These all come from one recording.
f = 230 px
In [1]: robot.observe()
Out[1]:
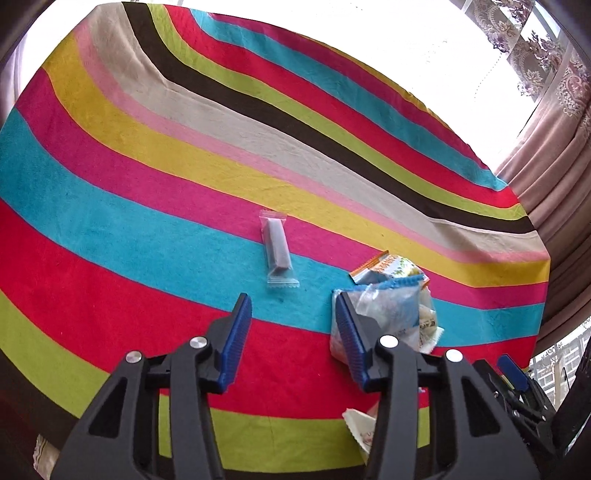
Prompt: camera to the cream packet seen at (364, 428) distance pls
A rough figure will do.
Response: 10 cm.

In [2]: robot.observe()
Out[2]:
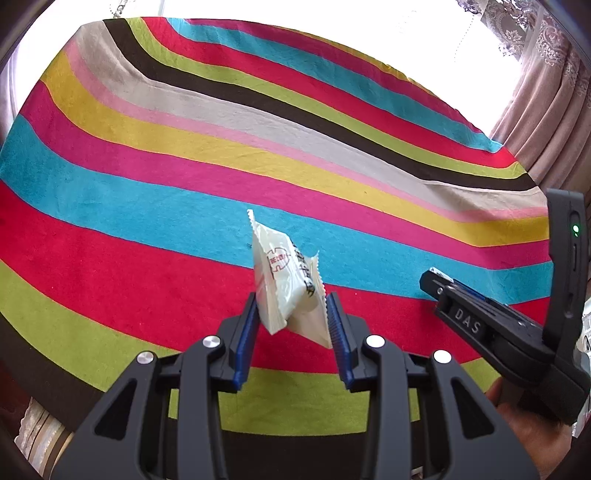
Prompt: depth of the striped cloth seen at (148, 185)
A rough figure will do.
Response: 17 cm.

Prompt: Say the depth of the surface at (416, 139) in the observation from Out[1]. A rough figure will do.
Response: 40 cm.

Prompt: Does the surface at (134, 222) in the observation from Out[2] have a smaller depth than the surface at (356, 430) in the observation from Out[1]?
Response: No.

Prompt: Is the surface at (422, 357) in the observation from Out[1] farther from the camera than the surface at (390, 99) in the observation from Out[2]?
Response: No.

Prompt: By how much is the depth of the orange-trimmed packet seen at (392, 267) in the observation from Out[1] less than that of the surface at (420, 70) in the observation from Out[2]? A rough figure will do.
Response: 16 cm.

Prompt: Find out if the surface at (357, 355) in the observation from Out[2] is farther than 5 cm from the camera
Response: Yes.

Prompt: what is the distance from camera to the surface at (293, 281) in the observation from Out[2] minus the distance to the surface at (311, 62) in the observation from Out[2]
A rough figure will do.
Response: -24 cm.

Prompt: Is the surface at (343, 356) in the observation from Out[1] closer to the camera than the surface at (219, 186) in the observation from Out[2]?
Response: Yes.

